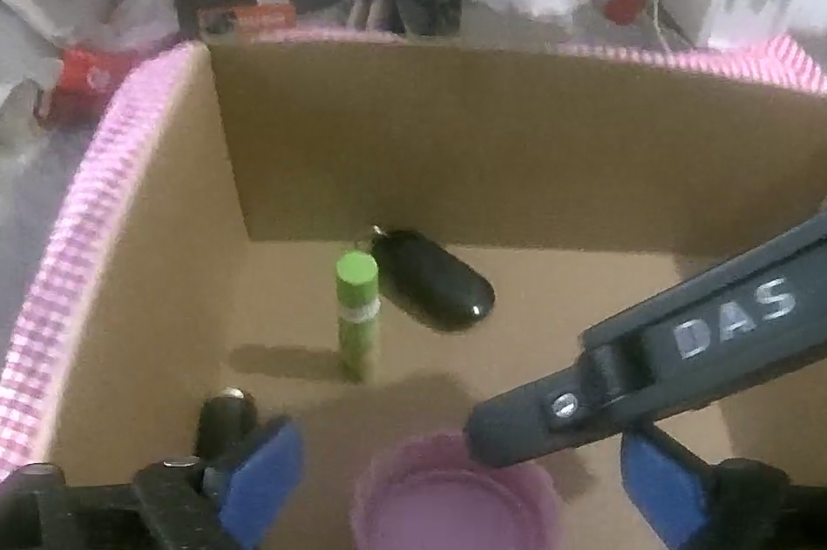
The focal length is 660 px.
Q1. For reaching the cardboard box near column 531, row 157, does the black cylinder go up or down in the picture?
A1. up

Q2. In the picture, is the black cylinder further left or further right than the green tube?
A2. left

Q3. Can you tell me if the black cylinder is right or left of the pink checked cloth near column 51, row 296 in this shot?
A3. right

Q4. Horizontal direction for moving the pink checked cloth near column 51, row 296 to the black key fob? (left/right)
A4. right

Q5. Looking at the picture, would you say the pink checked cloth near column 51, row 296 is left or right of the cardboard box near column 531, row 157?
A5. left

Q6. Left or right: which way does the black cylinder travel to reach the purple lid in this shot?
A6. right

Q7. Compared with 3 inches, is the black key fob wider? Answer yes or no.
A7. No

